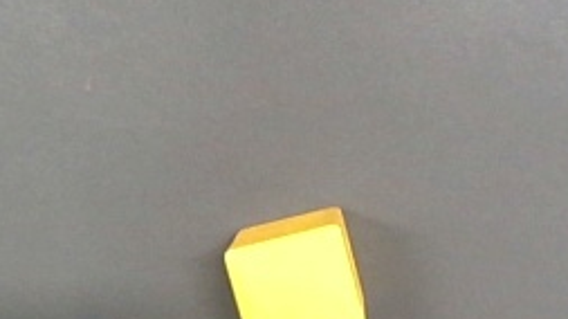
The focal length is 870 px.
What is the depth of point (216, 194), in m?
0.413
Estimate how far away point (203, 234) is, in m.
0.415
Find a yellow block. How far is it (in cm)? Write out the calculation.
Position in the image: (292, 275)
Opposite edges: (236, 299), (356, 269)
Size in the image = √((356 − 236)² + (299 − 269)²) = 124 px
True size ≈ 5.2 cm
Depth = focal length × true size ÷ size in the image = 870 × 5.2 ÷ 124 = 36.5 cm
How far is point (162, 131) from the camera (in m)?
0.408
